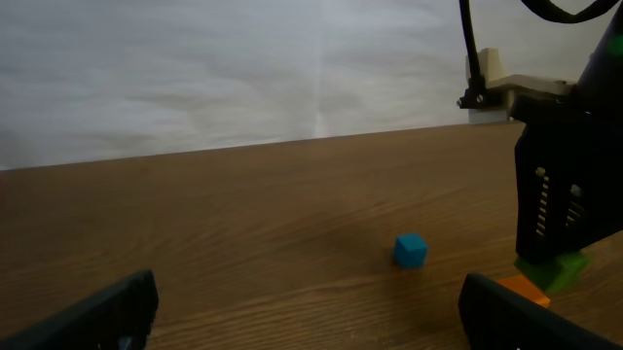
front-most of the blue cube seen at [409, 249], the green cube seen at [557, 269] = green cube
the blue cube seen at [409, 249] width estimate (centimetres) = 3.6
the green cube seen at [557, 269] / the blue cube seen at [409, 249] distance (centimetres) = 16.1
